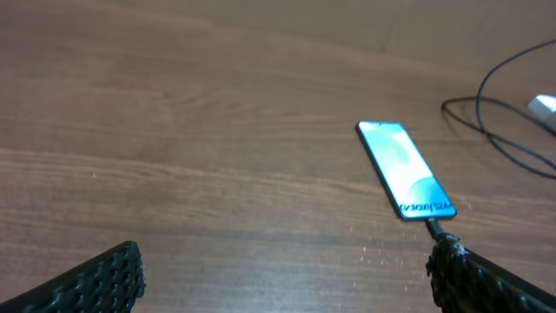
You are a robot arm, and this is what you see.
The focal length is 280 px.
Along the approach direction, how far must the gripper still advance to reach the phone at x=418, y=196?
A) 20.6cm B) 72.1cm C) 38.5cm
A
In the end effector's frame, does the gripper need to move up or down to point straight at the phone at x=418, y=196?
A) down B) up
A
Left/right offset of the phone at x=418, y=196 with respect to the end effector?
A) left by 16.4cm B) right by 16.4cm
B
